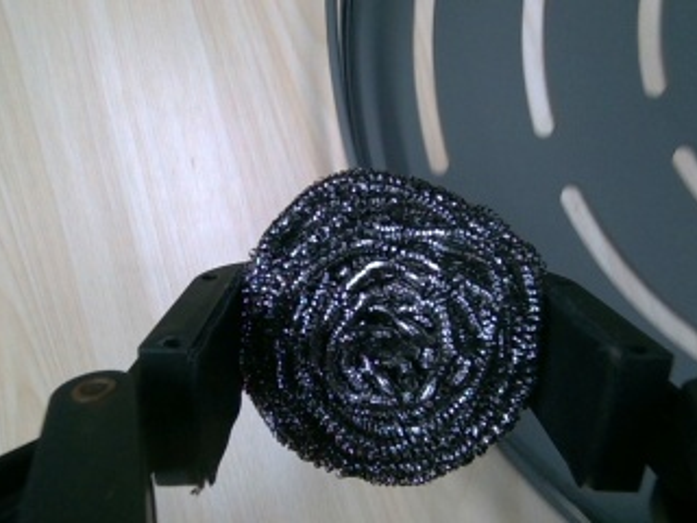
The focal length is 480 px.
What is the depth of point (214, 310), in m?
0.074
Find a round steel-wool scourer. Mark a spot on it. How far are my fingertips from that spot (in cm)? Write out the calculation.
Where the fingertips would meet: pixel (369, 288), depth ≈ 11.2 cm
Round steel-wool scourer: pixel (393, 280), depth ≈ 6.7 cm
Forward = object depth - fingertip depth = 6.7 - 11.2 = -4.5 cm
Right of the fingertips ≈ 0.0 cm
Down from the fingertips ≈ -0.4 cm
Total distance = √(forward² + right² + down²) = √((-4.5)² + 0.0² + (-0.4)²) = 4.5 cm
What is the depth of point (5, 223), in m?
0.205
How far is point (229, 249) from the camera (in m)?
0.191
